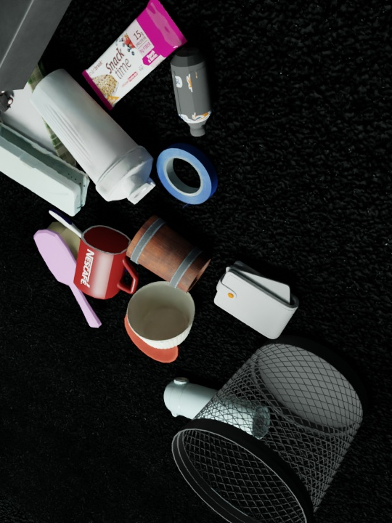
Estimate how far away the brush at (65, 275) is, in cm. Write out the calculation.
Edge pixels: (42, 229), (98, 327)
True size parallel to the image plane ≈ 22.0 cm
Size in the image = √((98 - 42)² + (327 - 229)²) = 113 px
Focal length ≈ 670 px
Distance from the camera = focal length · true size / size in the image = 670 · 22.0 / 113 = 130.4 cm
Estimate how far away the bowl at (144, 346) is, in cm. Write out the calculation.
Edge pixels: (124, 323), (178, 356)
True size parallel to the image plane ≈ 11.7 cm
Size in the image = √((178 - 124)² + (356 - 323)²) = 63 px
Distance from the camera = focal length · true size / size in the image = 670 · 11.7 / 63 = 124.4 cm
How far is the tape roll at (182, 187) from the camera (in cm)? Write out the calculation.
Edge pixels: (157, 174), (216, 174)
True size parallel to the image plane ≈ 8.5 cm
Size in the image = 216 - 157 = 59 px
Distance from the camera = focal length · true size / size in the image = 670 · 8.5 / 59 = 96.5 cm
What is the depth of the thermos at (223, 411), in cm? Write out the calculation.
Edge pixels: (163, 393), (271, 421)
True size parallel to the image plane ≈ 20.5 cm
Size in the image = √((271 - 163)² + (421 - 393)²) = 112 px
Distance from the camera = focal length · true size / size in the image = 670 · 20.5 / 112 = 122.6 cm
